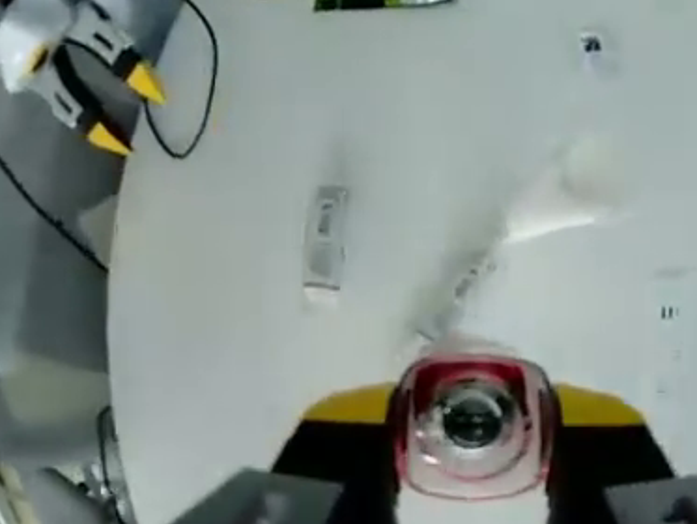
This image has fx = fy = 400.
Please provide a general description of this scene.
The photo looks down on a white table with a curved edge, on which a few small, pale items and a partly visible green item are lying. At the bottom, a gripper with yellow and black fingers holds a clear and red object. Another device with yellow tips and a black cable appear at the upper left.

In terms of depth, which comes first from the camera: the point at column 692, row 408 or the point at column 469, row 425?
the point at column 469, row 425

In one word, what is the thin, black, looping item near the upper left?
Cable

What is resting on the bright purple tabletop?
The tabletop is white rather than purple, and small packages and a green item are among the things on it.

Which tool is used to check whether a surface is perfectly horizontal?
A spirit level

